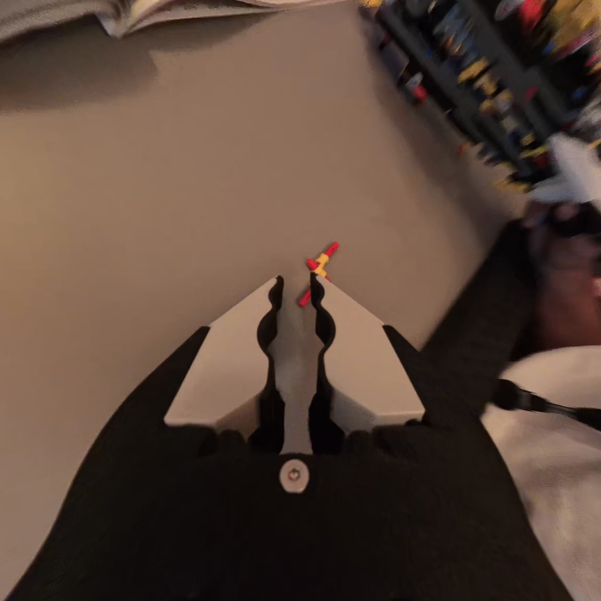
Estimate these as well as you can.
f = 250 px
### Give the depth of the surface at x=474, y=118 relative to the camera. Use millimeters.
231 millimeters.

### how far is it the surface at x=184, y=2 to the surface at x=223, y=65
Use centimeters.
3.0 centimeters.

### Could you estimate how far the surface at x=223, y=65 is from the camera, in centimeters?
15.4 centimeters.

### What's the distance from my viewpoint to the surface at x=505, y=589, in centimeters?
3.7 centimeters.

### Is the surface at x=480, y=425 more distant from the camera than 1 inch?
Yes.

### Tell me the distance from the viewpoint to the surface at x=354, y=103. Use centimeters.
21.2 centimeters.

